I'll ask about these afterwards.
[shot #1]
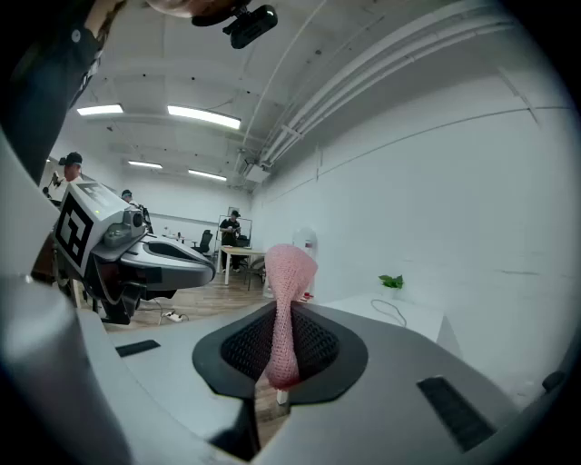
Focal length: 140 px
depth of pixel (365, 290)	1.14 meters
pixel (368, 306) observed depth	0.76 meters
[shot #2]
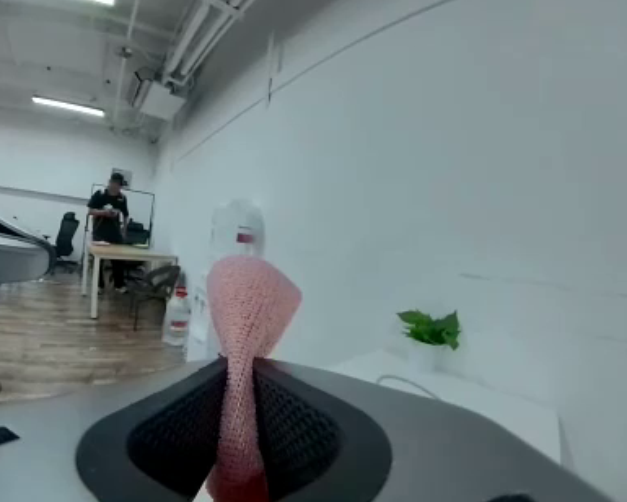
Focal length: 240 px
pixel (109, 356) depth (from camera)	1.49 meters
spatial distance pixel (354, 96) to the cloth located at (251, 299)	1.26 meters
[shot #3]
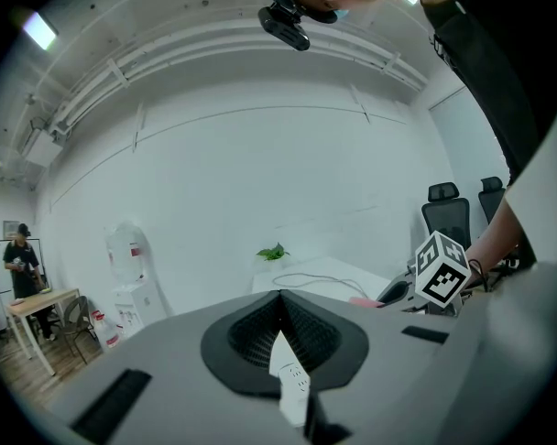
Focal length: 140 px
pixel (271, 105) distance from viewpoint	1.08 meters
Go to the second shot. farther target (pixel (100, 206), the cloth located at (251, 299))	pixel (100, 206)
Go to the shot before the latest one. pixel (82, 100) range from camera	2.69 meters
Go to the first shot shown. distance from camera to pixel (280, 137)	1.99 meters
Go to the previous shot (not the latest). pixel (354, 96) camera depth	1.09 meters
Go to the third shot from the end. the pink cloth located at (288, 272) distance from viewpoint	0.11 meters
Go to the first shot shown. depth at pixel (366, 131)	1.27 meters
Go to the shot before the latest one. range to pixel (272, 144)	1.52 meters
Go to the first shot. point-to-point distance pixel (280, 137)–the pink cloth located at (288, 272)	2.46 meters
